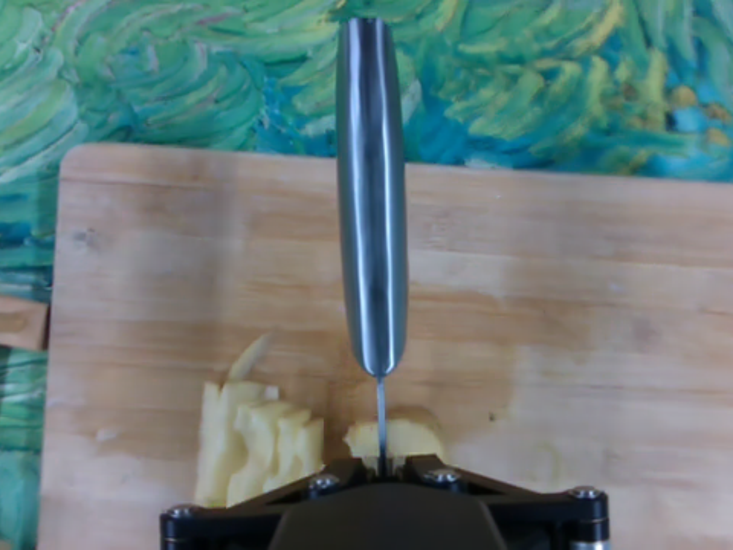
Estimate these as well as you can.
> Given 10 centimeters, is the surface at (125, 451) nearer the camera than that?
a: Yes b: No
b
> Given 20 centimeters, is the surface at (478, 364) nearer the camera than that?
a: No b: Yes
a
> Given 20 centimeters, is the surface at (72, 378) nearer the camera than that?
a: Yes b: No
b
> Given 50 centimeters, is the surface at (124, 521) nearer the camera than that?
a: No b: Yes
b
